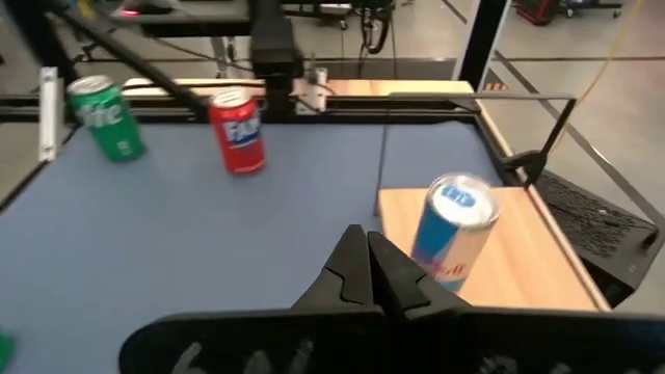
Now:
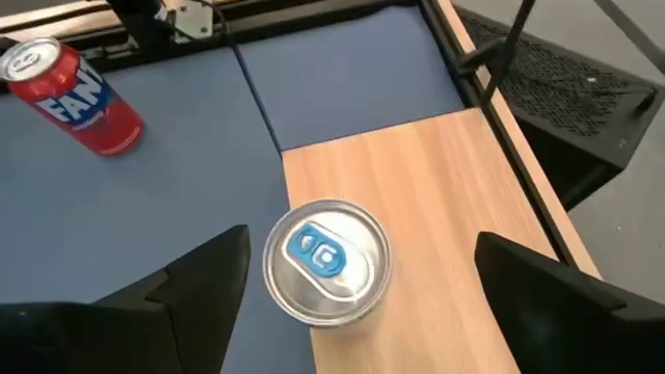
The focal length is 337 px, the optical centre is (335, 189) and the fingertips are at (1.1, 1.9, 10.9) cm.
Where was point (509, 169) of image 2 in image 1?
[549, 236]
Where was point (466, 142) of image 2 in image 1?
[514, 209]
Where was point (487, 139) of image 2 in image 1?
[530, 210]
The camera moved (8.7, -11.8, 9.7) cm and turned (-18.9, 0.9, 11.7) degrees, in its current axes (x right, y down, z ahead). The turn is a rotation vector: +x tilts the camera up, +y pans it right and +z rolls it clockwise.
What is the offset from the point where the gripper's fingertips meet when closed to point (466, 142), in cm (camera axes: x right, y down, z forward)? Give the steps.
In image 1: (514, 209)
Lens distortion: small
Without the rotation = (514, 209) rotated by (18.9, -0.9, -11.7) degrees = (505, 58)
Disparity in y = 58 - 142 = -84 px
Pixels from centre = 58 - 189 = -131 px
Depth = (focal length × move down - pixels from centre × move ahead) / disparity = (337 × (-11.8) - (-131) × 9.7) / (-84) = (-3976.6 - (-1270.7)) / (-84) = -2705.9 / (-84) = 32.2 cm
Right of the camera = (x - centre x) × depth / focal length = (466 - 335) × 32.2 / 337 = 12.5 cm
Down from the camera = (y - centre y) × depth / focal length = (142 - 189) × 32.2 / 337 = -4.5 cm
From the fingertips = (right, down, depth) - fingertips = (12.5, -4.5, 32.2) - (1.1, 1.9, 10.9) = (11.4, -6.4, 21.3) cm
If I closed now, would that point be between the fingertips? no
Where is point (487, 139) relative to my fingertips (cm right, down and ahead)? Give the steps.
In image 1: (530, 210)
Lens distortion: small
Without the rotation = (530, 210) rotated by (18.9, -0.9, -11.7) degrees = (522, 55)
Disparity in y = 55 - 139 = -84 px
Pixels from centre = 55 - 189 = -134 px
Depth = (focal length × move down - pixels from centre × move ahead) / disparity = (337 × (-11.8) - (-134) × 9.7) / (-84) = (-3976.6 - (-1299.8)) / (-84) = -2676.8 / (-84) = 31.9 cm
Right of the camera = (x - centre x) × depth / focal length = (487 - 335) × 31.9 / 337 = 14.4 cm
Down from the camera = (y - centre y) × depth / focal length = (139 - 189) × 31.9 / 337 = -4.7 cm
From the fingertips = (right, down, depth) - fingertips = (14.4, -4.7, 31.9) - (1.1, 1.9, 10.9) = (13.3, -6.6, 21.0) cm
If I closed now, would that point be between the fingertips? no
